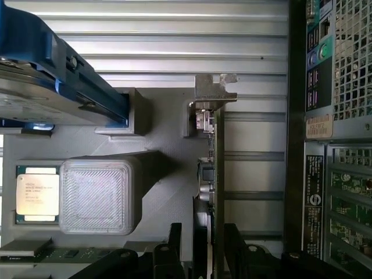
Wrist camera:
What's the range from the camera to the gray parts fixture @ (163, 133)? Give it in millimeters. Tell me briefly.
That's 225mm.
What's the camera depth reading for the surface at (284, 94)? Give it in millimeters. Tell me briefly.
Somewhere near 231mm.
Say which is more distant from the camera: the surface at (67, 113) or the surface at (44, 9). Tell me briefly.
Looks like the surface at (44, 9).
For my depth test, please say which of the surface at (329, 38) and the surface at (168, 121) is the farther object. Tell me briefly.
The more distant is the surface at (168, 121).
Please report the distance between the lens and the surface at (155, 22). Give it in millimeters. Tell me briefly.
The surface at (155, 22) sits about 234mm away.
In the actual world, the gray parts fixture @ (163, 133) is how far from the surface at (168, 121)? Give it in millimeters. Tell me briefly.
14mm
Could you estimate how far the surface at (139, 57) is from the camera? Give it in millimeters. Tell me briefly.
That's 234mm.
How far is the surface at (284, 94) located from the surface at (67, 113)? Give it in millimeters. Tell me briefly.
Roughly 199mm.
